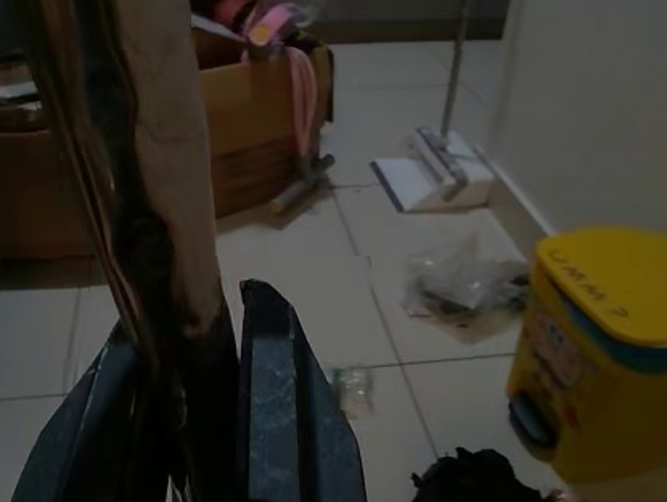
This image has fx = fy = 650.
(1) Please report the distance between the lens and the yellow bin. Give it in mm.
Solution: 769 mm
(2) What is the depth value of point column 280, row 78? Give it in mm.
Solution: 1231 mm
